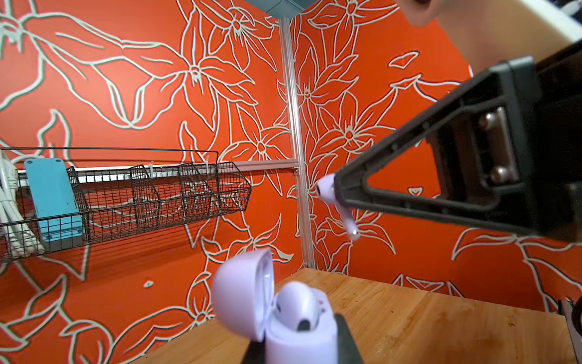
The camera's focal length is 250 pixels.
I want to know how far the open lilac charging case at (301,353) is from the camera. Measure in centimeters. Answer: about 6.1 cm
Next, the distance between the open lilac charging case at (301,353) and the surface at (254,195). Measure in centimeters. Answer: about 83.3 cm
which of the surface at (545,297) and the surface at (544,20) does the camera see from farther away Answer: the surface at (545,297)
Say how much deeper the surface at (254,195) sits than the surface at (59,329). Measure in centimeters. Answer: about 37.8 cm
For this image, determine the depth of the surface at (20,309). Measure in centimeters. Answer: about 47.3 cm
Q: distance between the surface at (59,329) and the surface at (20,309) in centimeters? Answer: about 7.3 cm
Let me know whether the surface at (304,251) is farther from the camera than 200 cm. True or false? Answer: false
